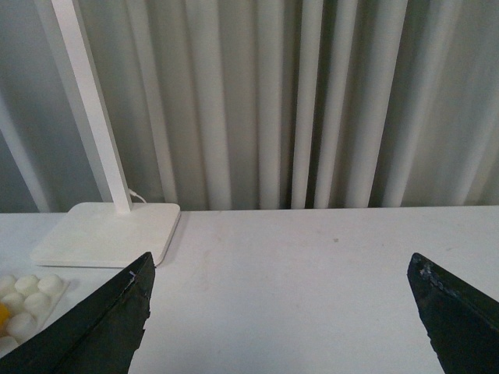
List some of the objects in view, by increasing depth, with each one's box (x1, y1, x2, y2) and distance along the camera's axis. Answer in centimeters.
- white egg: [5, 312, 37, 343], 35.3 cm
- white egg: [23, 292, 51, 317], 38.2 cm
- white egg: [1, 292, 24, 315], 38.2 cm
- white egg tray: [0, 274, 69, 358], 38.3 cm
- white egg: [15, 274, 39, 297], 40.2 cm
- white egg: [0, 275, 16, 298], 40.3 cm
- white egg: [37, 274, 63, 296], 40.9 cm
- white desk lamp: [30, 0, 180, 267], 51.2 cm

